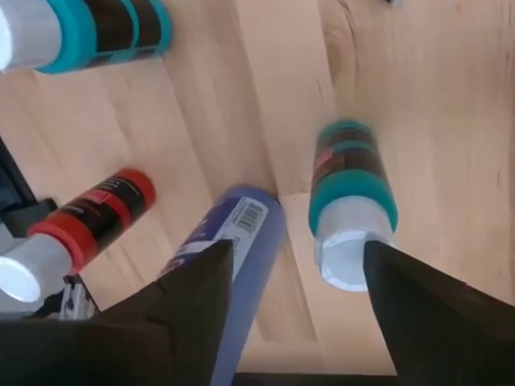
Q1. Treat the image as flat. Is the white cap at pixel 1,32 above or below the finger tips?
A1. In the image, the white cap at pixel 1,32 is above the finger tips.

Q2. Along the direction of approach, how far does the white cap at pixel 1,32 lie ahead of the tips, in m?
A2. Around 0.022 m to go.

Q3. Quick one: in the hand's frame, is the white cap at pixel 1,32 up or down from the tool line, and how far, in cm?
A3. The gripper's vertical error to the white cap at pixel 1,32, expressed in its own frame, is 6.5 cm up.

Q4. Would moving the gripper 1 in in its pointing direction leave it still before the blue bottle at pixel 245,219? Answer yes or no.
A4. Yes.

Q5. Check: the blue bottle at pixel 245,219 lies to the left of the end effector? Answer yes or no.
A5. Yes.

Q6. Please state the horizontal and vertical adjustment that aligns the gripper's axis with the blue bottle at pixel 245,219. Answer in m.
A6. It's 0.026 m to the left and 0.022 m down.

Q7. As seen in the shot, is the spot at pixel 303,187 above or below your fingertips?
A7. In the shot, the spot at pixel 303,187 is above the fingertips.

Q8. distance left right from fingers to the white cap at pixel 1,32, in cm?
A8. Looks like 9.5 cm to the left.

